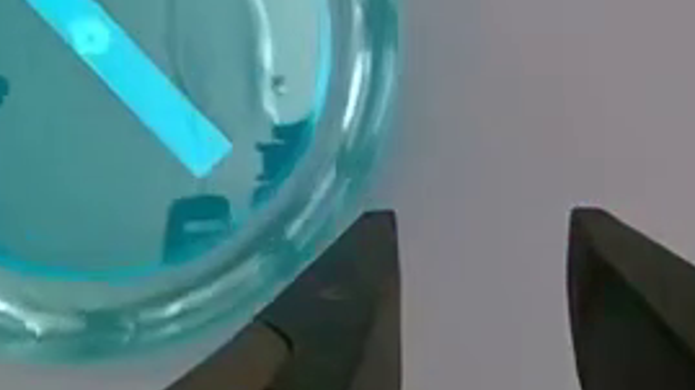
<question>If you stretched a string from the spot at pixel [417, 210] straight to the spot at pixel [102, 313], how long would it be?
(A) 8 centimeters
(B) 15 centimeters</question>
<answer>(A) 8 centimeters</answer>
<question>Give the depth of the spot at pixel [417, 210] relative to the camera.
(A) 43 centimeters
(B) 22 centimeters</question>
<answer>(B) 22 centimeters</answer>
<question>How far is the spot at pixel [378, 109] from me, looking through this camera?
(A) 21 centimeters
(B) 59 centimeters
(C) 100 centimeters
(D) 35 centimeters</question>
<answer>(A) 21 centimeters</answer>
<question>How far back from the lens is the spot at pixel [241, 223]?
(A) 12 centimeters
(B) 21 centimeters</question>
<answer>(B) 21 centimeters</answer>
<question>Are the camera and the spot at pixel [549, 318] separated by more than 10 centimeters?
(A) No
(B) Yes</question>
<answer>(B) Yes</answer>
<question>Measure the straight-line distance from the spot at pixel [378, 109] to the spot at pixel [241, 223].
(A) 2 centimeters
(B) 4 centimeters</question>
<answer>(B) 4 centimeters</answer>
<question>I need the actual distance from the spot at pixel [169, 272] to the spot at pixel [556, 138], not the on-screen one.
(A) 20 centimeters
(B) 10 centimeters</question>
<answer>(B) 10 centimeters</answer>
<question>Tell me how far into the scene the spot at pixel [556, 138] sits, measured from the camera.
(A) 22 centimeters
(B) 47 centimeters
(C) 217 centimeters
(D) 101 centimeters</question>
<answer>(A) 22 centimeters</answer>
